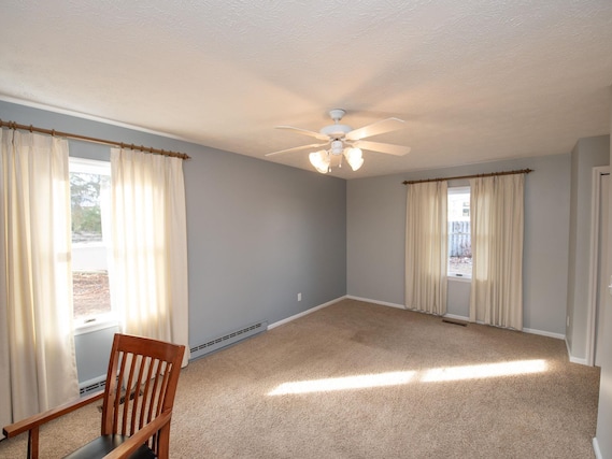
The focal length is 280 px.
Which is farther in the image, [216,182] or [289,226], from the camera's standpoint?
[289,226]

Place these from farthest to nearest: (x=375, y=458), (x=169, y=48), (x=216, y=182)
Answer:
(x=216, y=182) > (x=375, y=458) > (x=169, y=48)

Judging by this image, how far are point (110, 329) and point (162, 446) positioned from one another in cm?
168

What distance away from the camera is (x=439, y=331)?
397 centimetres

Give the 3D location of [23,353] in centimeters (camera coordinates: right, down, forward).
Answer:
(-209, 91, 210)

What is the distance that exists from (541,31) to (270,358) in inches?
135

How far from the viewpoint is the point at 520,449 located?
1.90 metres

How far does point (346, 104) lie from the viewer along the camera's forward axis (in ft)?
6.84

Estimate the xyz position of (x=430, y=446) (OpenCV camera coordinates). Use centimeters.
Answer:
(86, 150, 195)

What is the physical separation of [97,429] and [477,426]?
2854 mm

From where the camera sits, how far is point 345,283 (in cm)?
574

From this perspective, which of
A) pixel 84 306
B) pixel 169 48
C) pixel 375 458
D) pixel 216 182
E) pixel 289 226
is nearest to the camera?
pixel 169 48

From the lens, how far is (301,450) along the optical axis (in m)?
1.92

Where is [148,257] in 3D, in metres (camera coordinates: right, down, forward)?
(-1.54, 0.28, 2.78)

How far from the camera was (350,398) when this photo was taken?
250 centimetres

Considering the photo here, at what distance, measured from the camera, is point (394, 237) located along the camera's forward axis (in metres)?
5.12

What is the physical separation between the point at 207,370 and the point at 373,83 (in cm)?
307

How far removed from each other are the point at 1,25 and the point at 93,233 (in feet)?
5.75

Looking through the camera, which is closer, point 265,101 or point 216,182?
point 265,101

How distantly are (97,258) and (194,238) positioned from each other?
2.98 ft

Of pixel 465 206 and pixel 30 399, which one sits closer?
pixel 30 399

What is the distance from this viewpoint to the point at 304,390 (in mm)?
2613

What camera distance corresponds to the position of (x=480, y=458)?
1836mm
